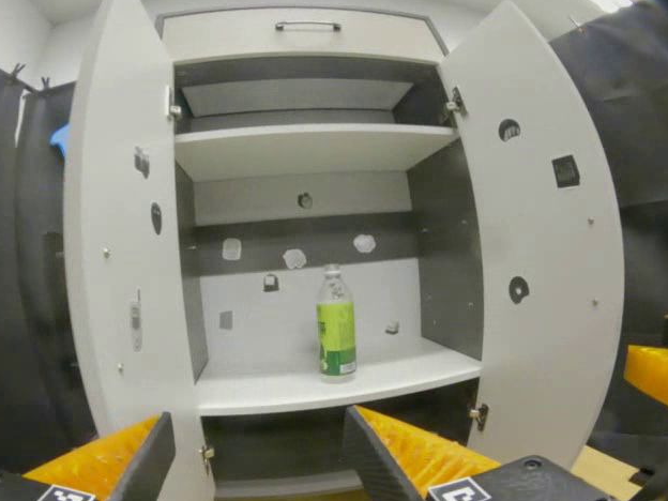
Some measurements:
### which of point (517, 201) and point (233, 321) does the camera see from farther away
Point (233, 321).

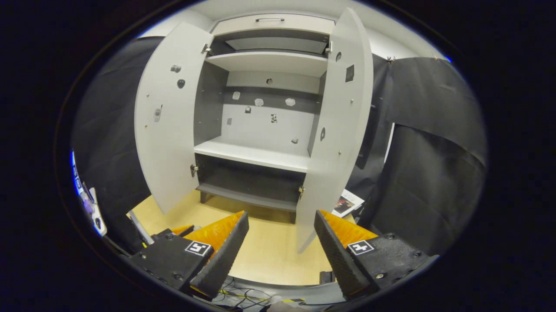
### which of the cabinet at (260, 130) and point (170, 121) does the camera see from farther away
The cabinet at (260, 130).

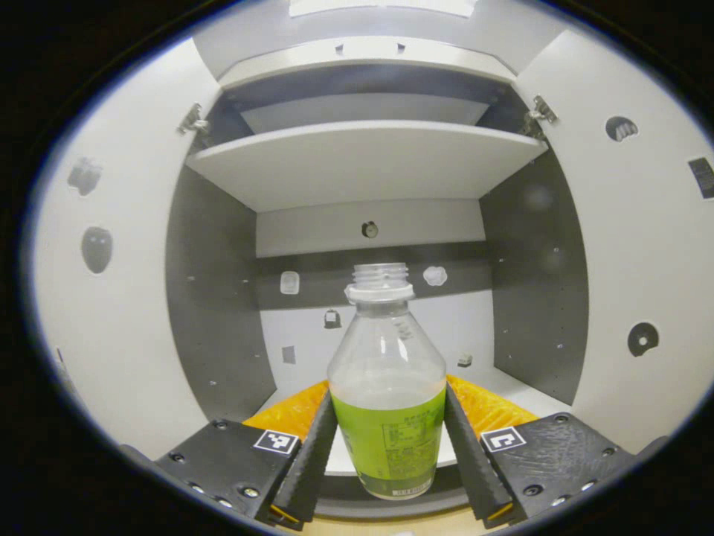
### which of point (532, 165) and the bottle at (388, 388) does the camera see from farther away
Point (532, 165).

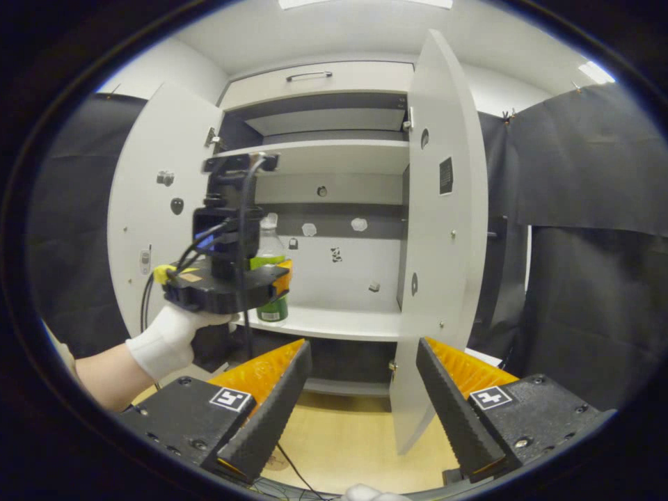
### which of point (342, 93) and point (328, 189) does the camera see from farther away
Point (328, 189).

